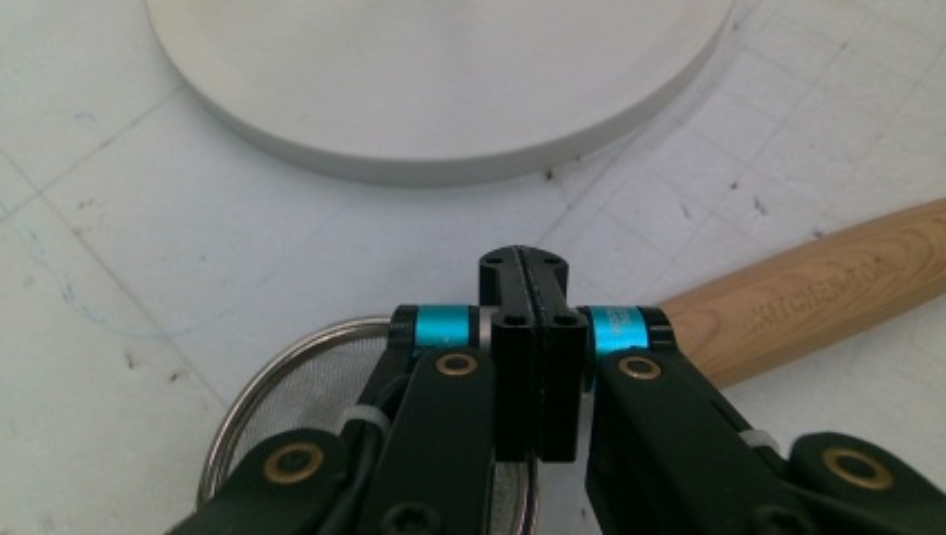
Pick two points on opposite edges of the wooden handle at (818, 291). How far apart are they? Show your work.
Physical span ≈ 2.3 cm
Edges: (801, 248), (837, 339)
Span in the image = √((837 - 801)² + (339 - 248)²) = 98 px
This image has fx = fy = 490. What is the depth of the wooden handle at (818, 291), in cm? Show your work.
Depth = focal length × physical span / span in the image = 490 × 2.3 / 98 = 11.5 cm
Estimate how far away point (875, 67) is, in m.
0.152
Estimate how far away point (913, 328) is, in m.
0.121
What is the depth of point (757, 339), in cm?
10.8
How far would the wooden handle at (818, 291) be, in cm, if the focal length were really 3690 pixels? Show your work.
Depth = focal length × physical span / span in the image = 3690 × 2.3 / 98 = 86.6 cm
